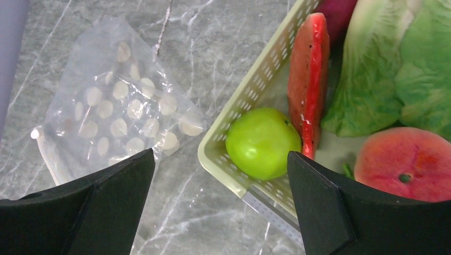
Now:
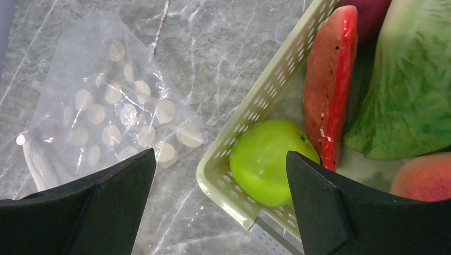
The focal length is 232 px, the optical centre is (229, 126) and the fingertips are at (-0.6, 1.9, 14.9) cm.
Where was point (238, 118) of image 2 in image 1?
[231, 105]
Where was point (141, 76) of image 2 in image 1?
[146, 74]
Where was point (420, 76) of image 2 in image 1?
[375, 68]
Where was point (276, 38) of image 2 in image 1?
[264, 40]
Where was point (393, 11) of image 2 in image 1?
[355, 17]
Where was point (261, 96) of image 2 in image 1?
[251, 88]
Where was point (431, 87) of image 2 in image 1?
[383, 76]
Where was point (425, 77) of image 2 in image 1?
[378, 68]
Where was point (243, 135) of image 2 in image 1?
[236, 121]
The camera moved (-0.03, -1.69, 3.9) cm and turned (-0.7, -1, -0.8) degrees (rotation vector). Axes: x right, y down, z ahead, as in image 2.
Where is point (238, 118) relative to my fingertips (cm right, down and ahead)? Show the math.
In image 1: (231, 105)
Lens distortion: small
Corrected for the turn = (231, 105) rotated by (0.7, 1, 0.8) degrees = (235, 102)
Shift in y = 102 - 118 = -16 px
Pixels from centre = 102 - 126 = -24 px
Depth = (focal length * move down - pixels from centre * move ahead) / shift = (232 * (-1.69) - (-24) * 3.9) / (-16) = (-392.08 - (-93.6)) / (-16) = -298.48 / (-16) = 18.7 cm
Right of the camera = (x - centre x) * depth / focal length = (238 - 229) * 18.7 / 232 = 0.7 cm
Down from the camera = (y - centre y) * depth / focal length = (118 - 126) * 18.7 / 232 = -0.6 cm
Offset = (right, down, depth) - fingertips = (0.7, -0.6, 18.7) - (-0.6, 1.9, 14.9) = (1.3, -2.5, 3.8) cm
Would the fingertips close on that exact spot? no
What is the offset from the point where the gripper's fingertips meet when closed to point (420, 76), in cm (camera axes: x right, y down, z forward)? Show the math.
In image 1: (375, 68)
Lens distortion: small
Corrected for the turn = (375, 68) rotated by (0.7, 1, 0.8) degrees = (382, 66)
Shift in x = 382 - 420 = -38 px
Pixels from centre = 382 - 229 = 153 px
Depth = (focal length * move right - pixels from centre * move ahead) / shift = (232 * (-0.03) - 153 * 3.9) / (-38) = (-6.96 - 596.7) / (-38) = -603.66 / (-38) = 15.9 cm
Right of the camera: about 13.3 cm
Down from the camera: about -3.5 cm
Offset = (right, down, depth) - fingertips = (13.3, -3.5, 15.9) - (-0.6, 1.9, 14.9) = (13.9, -5.4, 1.0) cm
Would the fingertips close on that exact spot? no
